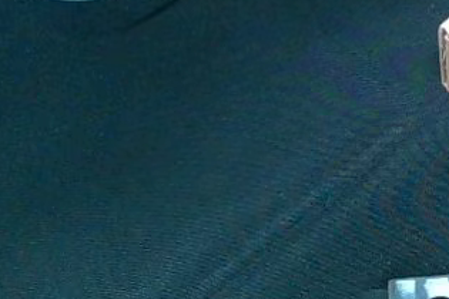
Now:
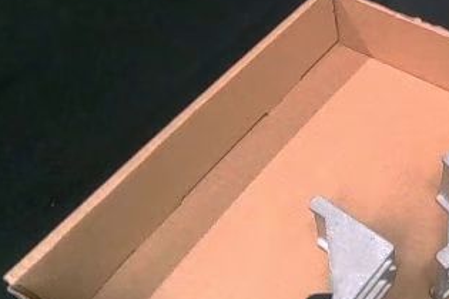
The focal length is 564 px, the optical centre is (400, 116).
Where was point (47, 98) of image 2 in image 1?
out of view
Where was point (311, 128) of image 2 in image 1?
out of view
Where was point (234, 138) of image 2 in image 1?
out of view
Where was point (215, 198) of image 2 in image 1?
out of view
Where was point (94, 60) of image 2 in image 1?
out of view
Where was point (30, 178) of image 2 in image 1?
out of view
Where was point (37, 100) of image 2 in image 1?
out of view
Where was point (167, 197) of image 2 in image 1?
out of view
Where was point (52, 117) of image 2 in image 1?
out of view
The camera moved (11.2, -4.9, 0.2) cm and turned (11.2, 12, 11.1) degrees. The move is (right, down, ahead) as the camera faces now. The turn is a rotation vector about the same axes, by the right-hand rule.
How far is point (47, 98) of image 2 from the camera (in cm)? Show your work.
Same point in image 1: out of view, so can't triangulate
Estimated depth ~ 30.6 cm
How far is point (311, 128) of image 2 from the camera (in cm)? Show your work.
Same point in image 1: out of view, so can't triangulate
Estimated depth ~ 29.2 cm
